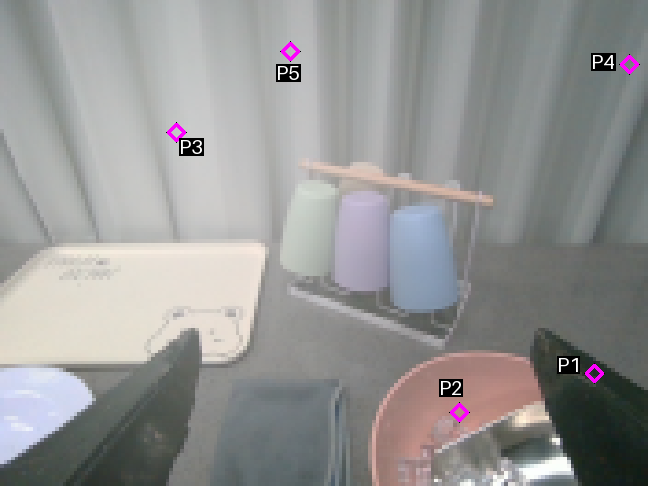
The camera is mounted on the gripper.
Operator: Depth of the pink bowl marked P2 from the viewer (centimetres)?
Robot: about 35.7 cm
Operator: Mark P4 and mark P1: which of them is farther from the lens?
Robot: mark P4
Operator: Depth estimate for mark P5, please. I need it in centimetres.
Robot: about 58.0 cm
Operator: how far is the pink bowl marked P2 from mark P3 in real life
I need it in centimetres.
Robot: about 55.2 cm
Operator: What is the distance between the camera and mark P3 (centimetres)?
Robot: about 62.9 cm
